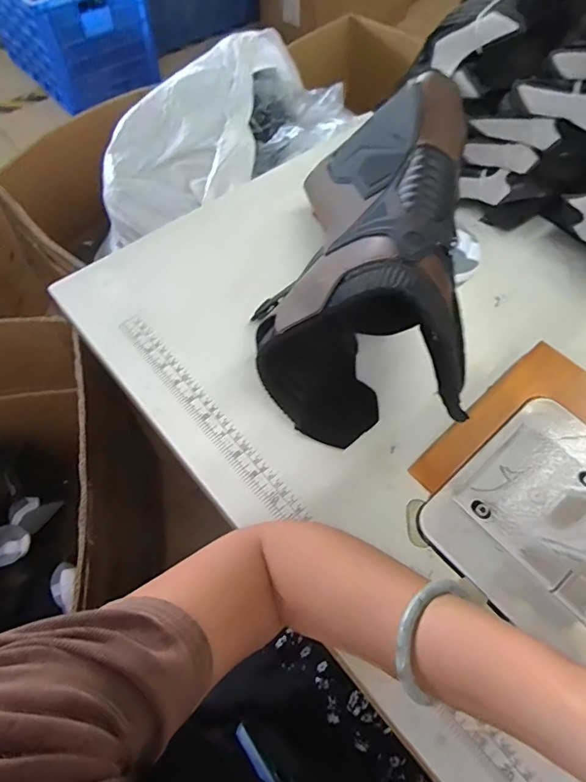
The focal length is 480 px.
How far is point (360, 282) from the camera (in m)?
0.373
